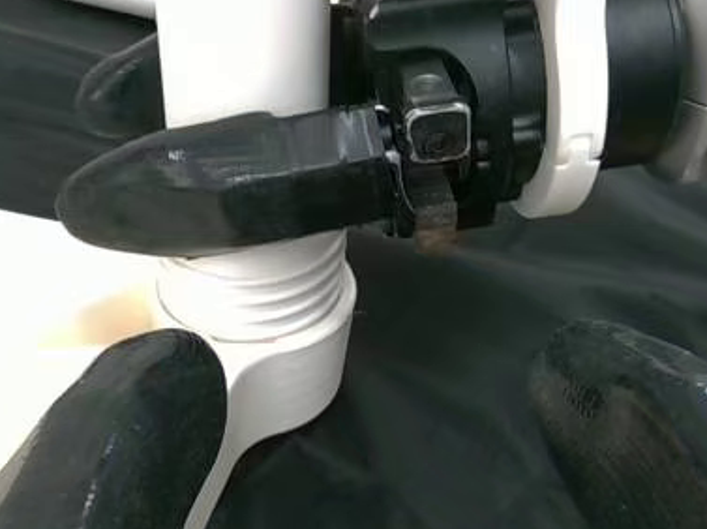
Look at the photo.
1. What distance is there between the point at (x=254, y=4) and the point at (x=98, y=490) in centimeters? Number only.
10.1
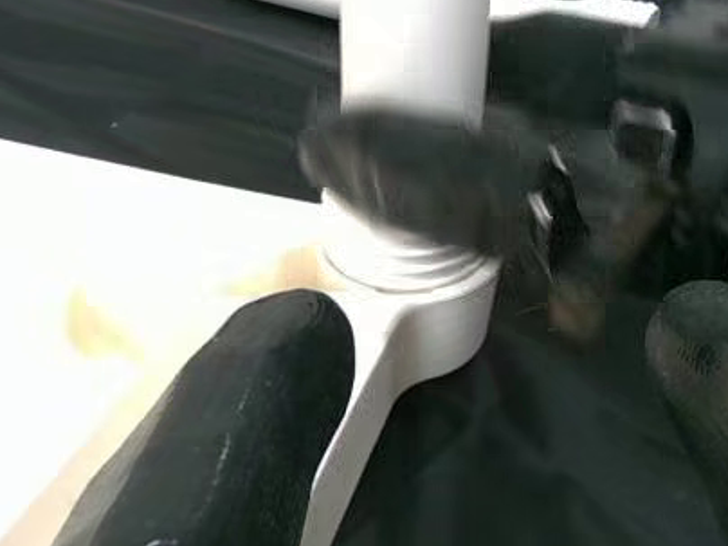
2. What distance is there between the point at (x=244, y=328) and the point at (x=667, y=240) in centimeters? Number only.
8.0
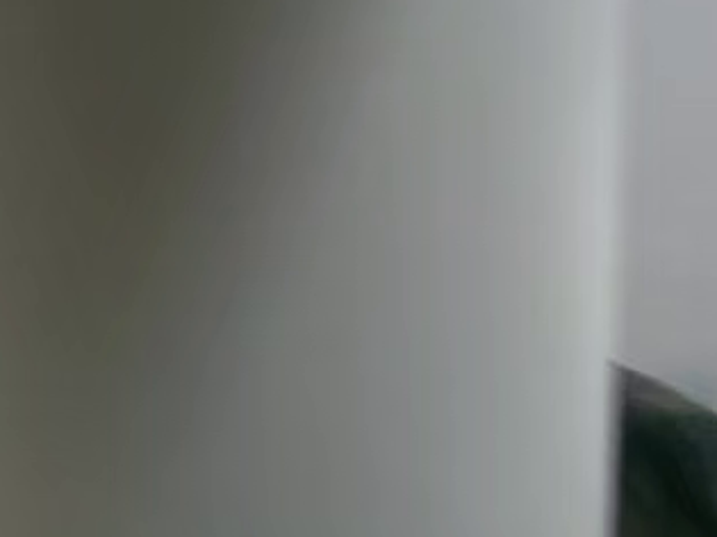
3. What distance is there between the point at (x=481, y=274) and the point at (x=385, y=35) in centimeters? Number only.
1.5
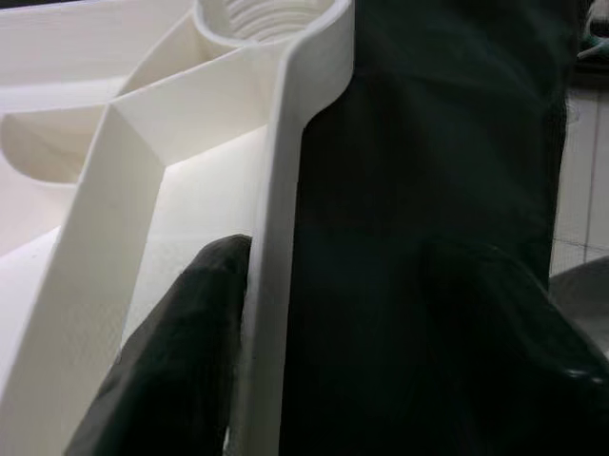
4. What distance is there between the point at (x=280, y=249) and the point at (x=564, y=62) in centimeters? Number only.
13.6
